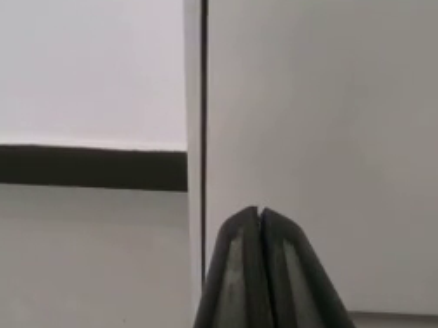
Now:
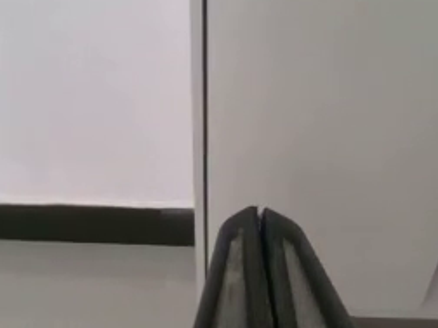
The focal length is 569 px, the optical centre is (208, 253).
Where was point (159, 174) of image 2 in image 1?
[147, 112]
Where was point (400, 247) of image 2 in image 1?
out of view
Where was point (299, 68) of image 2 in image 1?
[343, 27]
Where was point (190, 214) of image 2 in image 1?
[185, 159]
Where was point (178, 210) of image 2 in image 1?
[170, 153]
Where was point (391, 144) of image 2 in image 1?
out of view
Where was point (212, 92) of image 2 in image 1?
[214, 58]
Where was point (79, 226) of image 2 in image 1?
[54, 169]
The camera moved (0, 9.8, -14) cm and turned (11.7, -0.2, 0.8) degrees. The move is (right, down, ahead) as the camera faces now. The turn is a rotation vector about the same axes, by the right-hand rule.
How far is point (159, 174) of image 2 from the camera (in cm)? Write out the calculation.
Match in image 1: (147, 112)
Lens distortion: small
Corrected for the turn = (147, 112) rotated by (-11.7, 0.2, -0.8) degrees = (150, 232)
Disparity in y = 232 - 174 = 58 px
Pixels from centre = 232 - 253 = -21 px
Depth = (focal length * move down - pixels from centre * move ahead) / disparity = (569 * 9.8 - (-21) * (-14)) / 58 = (5576.2 - 294) / 58 = 5282.2 / 58 = 91.1 cm
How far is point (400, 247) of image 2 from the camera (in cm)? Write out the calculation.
Match in image 1: out of view, so can't triangulate
Depth by eye ~ 62.4 cm
